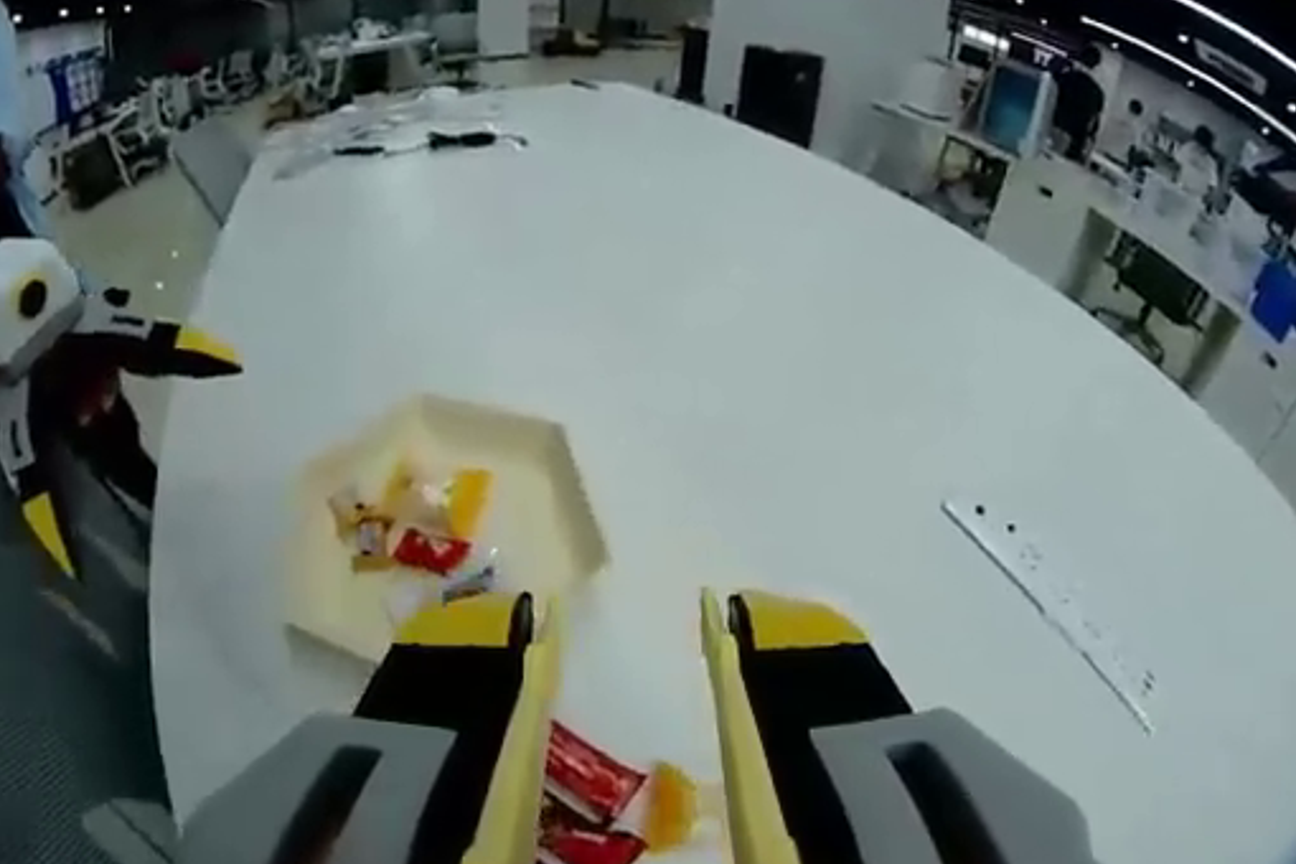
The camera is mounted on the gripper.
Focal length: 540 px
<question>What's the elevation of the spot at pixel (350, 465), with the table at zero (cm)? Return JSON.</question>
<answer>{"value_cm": 1.6}</answer>
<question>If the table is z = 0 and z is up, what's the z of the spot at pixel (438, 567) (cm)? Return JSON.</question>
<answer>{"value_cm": 1.6}</answer>
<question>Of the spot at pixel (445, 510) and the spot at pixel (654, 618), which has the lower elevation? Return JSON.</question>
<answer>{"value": "spot at pixel (654, 618)"}</answer>
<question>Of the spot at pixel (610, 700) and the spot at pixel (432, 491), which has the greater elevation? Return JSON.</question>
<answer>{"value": "spot at pixel (432, 491)"}</answer>
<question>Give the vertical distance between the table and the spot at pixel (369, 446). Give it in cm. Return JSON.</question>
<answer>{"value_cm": 2.1}</answer>
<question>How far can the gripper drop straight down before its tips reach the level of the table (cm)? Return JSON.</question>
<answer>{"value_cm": 17.9}</answer>
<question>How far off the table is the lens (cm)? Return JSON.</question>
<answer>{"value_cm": 30.1}</answer>
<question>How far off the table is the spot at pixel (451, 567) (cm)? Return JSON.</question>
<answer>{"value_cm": 1.5}</answer>
